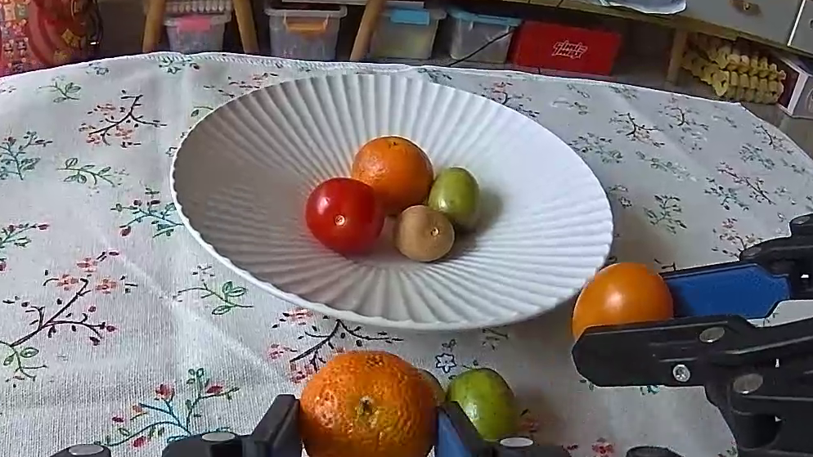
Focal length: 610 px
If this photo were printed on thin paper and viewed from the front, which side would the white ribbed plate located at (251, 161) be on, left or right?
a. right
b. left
b
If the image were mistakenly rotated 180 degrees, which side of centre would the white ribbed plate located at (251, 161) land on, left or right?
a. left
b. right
b
